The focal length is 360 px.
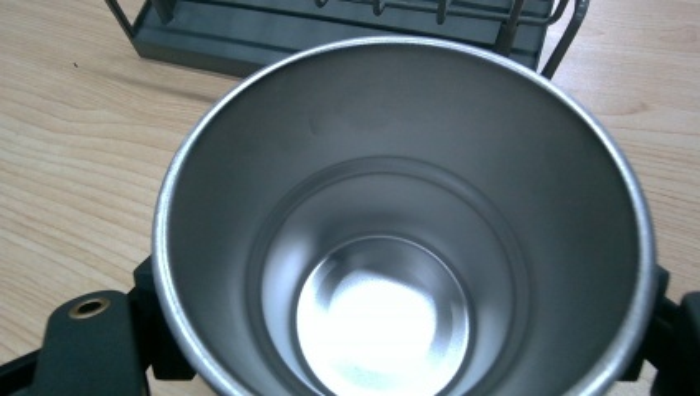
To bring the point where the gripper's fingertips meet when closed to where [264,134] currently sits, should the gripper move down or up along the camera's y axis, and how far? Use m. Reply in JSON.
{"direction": "up", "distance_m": 0.020}

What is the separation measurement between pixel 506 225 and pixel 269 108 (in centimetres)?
5.8

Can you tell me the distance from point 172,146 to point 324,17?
0.105m

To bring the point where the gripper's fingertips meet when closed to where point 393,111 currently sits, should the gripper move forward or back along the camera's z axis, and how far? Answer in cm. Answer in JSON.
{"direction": "back", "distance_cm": 3.0}

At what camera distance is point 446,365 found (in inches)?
3.77

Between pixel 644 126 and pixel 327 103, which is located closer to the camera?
pixel 327 103

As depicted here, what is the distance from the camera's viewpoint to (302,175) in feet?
0.291

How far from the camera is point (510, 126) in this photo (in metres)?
0.070

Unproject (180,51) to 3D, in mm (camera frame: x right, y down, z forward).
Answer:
(-98, -85, 208)

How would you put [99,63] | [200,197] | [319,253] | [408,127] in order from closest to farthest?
1. [200,197]
2. [408,127]
3. [319,253]
4. [99,63]

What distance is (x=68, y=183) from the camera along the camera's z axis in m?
0.173

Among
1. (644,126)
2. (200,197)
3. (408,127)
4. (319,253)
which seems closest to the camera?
(200,197)

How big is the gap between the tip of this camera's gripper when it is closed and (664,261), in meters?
0.113

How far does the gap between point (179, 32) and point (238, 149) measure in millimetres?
182

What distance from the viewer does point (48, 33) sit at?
24.8 cm

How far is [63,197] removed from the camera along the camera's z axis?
0.553 ft

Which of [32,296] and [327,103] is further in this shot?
[32,296]

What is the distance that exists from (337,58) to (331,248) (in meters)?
0.065

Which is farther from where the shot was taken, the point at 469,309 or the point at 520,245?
the point at 469,309

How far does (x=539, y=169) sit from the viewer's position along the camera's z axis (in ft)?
0.223

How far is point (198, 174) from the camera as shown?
0.202ft

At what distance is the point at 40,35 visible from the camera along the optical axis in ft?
0.809

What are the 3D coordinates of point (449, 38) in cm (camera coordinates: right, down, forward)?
(4.9, -7.8, 17.5)

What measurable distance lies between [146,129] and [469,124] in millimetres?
176

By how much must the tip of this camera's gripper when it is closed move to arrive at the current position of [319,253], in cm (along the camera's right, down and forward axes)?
(-1.8, 1.1, 0.3)

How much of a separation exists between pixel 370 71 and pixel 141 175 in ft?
0.473

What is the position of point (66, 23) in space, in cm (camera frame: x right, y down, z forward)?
(-20.1, -12.4, 25.3)
